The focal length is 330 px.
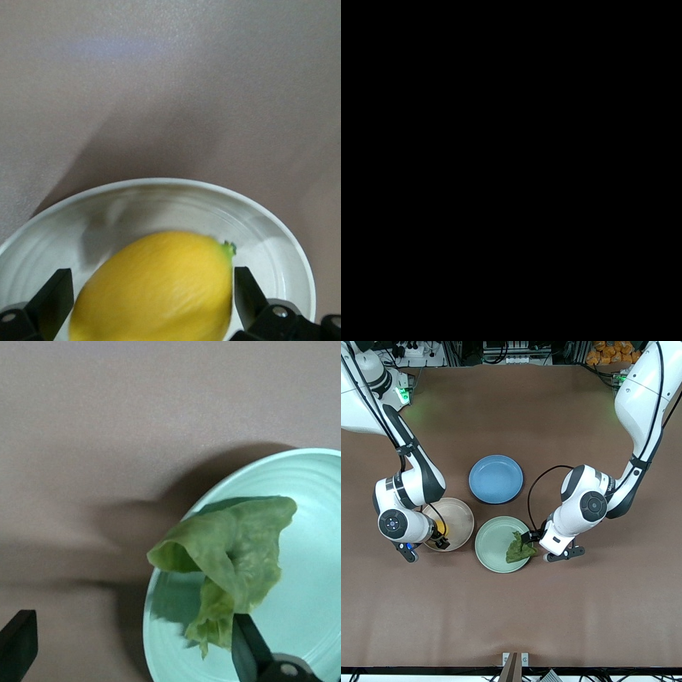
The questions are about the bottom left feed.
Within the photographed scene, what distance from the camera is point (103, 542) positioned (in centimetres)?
18.7

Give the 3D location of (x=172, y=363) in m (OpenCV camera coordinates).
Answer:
(0.001, -0.080, 0.177)

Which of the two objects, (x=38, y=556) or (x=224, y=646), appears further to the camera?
(x=224, y=646)

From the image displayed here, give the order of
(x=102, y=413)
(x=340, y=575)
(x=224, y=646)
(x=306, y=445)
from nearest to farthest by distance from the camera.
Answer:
(x=102, y=413)
(x=224, y=646)
(x=306, y=445)
(x=340, y=575)

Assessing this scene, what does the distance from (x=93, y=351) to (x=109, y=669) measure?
18.5 centimetres

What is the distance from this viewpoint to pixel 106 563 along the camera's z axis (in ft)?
0.626

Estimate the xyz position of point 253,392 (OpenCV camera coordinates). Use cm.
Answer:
(4.9, -7.1, 19.7)

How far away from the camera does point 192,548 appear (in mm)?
140

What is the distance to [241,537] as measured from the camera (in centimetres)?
18.4

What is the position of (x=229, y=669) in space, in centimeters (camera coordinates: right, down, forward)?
(4.0, 10.8, 23.0)

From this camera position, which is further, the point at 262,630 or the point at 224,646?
the point at 262,630

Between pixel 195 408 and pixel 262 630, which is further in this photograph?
pixel 262 630

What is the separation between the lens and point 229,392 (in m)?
0.192

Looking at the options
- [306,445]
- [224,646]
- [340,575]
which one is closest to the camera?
[224,646]

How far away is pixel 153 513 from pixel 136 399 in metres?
0.064

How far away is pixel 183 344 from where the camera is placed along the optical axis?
177 millimetres

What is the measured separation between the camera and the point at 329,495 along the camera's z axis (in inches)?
8.85

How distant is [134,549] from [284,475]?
10.2 cm

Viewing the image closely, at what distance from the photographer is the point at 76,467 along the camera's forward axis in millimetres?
173

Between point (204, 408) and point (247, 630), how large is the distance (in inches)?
4.73

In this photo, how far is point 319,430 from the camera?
21.9 cm

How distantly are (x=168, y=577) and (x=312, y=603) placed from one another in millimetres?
117
